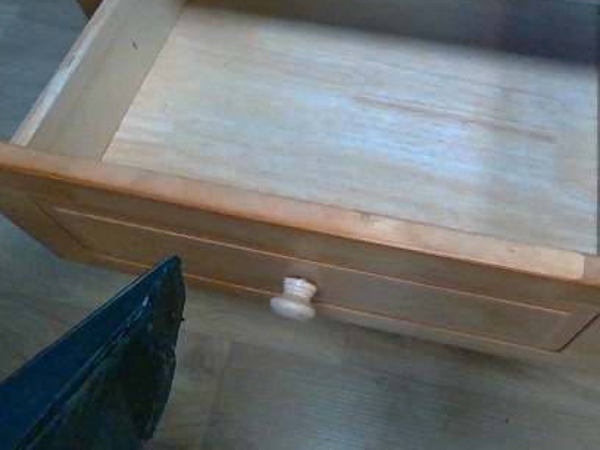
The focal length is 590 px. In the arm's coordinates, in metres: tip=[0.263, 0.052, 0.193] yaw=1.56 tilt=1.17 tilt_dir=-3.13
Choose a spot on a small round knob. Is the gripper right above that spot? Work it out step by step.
Small round knob: at (293, 297)
Spot straight below the gripper: below the picture
Gap right in the picture ~ -0.054 m
Gap up in the picture ~ 0.072 m
Picture right, in the arm's axes = (cos(yaw), sin(yaw)) = (cos(1.56), sin(1.56)) = (0.011, 1.000)
Picture up, in the arm's axes = (-sin(yaw), cos(yaw)) = (-1.000, 0.011)
Move = gap right * picture right + gap up * picture up = -0.054 * (0.011, 1.000) + 0.072 * (-1.000, 0.011) = (-0.073, -0.053) m
New position = tip + move = (0.263, 0.052) + (-0.073, -0.053) = (0.190, -0.001) m
Distance to move = sqrt((-0.073)**2 + (-0.053)**2) = 0.090 m
Lined up (within 0.02 m)? 0.090 >= 0.02, so no
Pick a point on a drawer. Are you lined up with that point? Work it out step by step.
Drawer: at (116, 61)
Spot straight below the gripper: below the picture
Gap right in the picture ~ -0.186 m
Gap up in the picture ~ 0.232 m
Picture right, in the arm's axes = (cos(yaw), sin(yaw)) = (cos(1.56), sin(1.56)) = (0.011, 1.000)
Picture up, in the arm's axes = (-sin(yaw), cos(yaw)) = (-1.000, 0.011)
Move = gap right * picture right + gap up * picture up = -0.186 * (0.011, 1.000) + 0.232 * (-1.000, 0.011) = (-0.234, -0.183) m
New position = tip + move = (0.263, 0.052) + (-0.234, -0.183) = (0.029, -0.131) m
Distance to move = sqrt((-0.234)**2 + (-0.183)**2) = 0.297 m
Lined up (within 0.02 m)? 0.297 >= 0.02, so no
